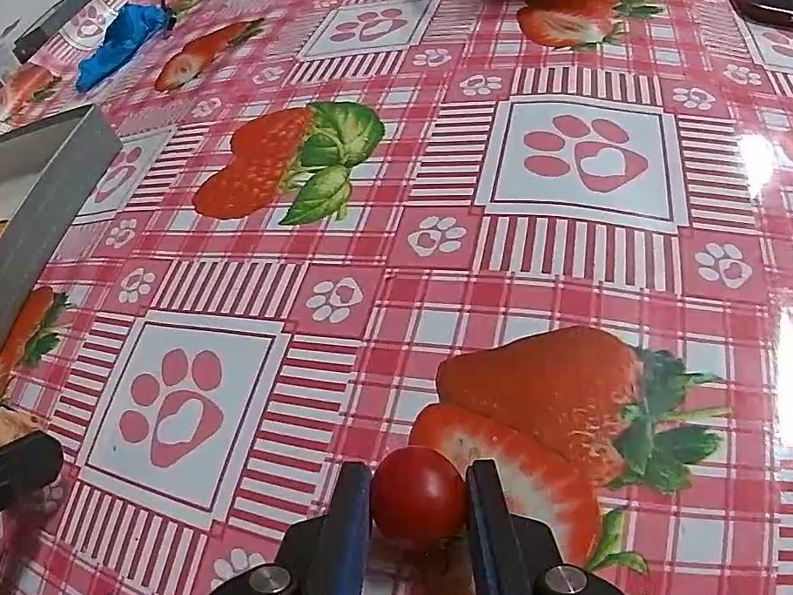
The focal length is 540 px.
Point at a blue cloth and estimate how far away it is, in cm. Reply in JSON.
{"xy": [134, 23], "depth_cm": 35.6}
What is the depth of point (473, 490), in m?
0.104
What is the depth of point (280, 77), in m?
0.269
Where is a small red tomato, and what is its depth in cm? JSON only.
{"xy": [420, 491], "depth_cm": 10.9}
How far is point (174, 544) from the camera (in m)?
0.143
